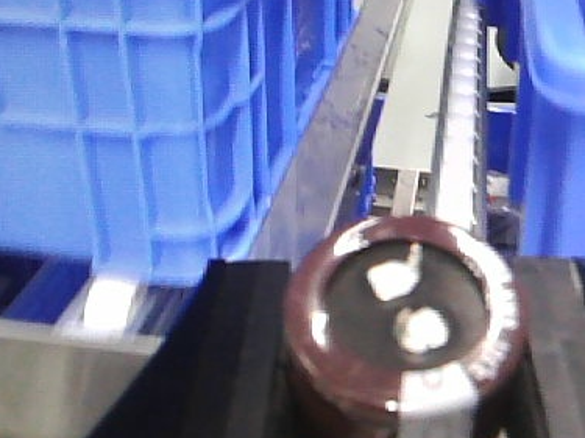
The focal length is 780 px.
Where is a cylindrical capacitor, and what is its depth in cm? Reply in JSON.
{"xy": [406, 337], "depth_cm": 8.9}
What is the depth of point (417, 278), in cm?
9.6
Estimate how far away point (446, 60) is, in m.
0.686
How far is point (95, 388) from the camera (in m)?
0.331
